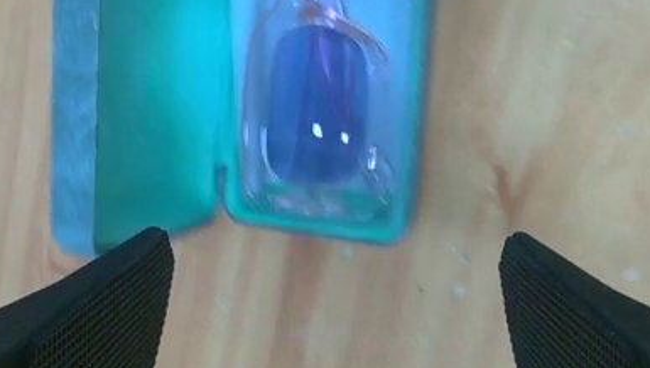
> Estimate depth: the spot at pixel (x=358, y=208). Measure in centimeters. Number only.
22.0
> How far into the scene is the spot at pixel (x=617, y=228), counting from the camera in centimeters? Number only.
22.5
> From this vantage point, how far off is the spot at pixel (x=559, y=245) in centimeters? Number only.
23.2
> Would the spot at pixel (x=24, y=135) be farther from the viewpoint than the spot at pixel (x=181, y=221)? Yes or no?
yes
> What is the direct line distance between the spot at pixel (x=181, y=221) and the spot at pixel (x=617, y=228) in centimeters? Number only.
13.7
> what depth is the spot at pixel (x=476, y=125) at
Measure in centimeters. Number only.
23.5
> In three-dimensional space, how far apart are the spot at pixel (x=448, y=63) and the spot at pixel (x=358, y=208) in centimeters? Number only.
5.7
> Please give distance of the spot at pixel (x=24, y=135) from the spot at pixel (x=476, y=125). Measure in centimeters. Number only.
18.7
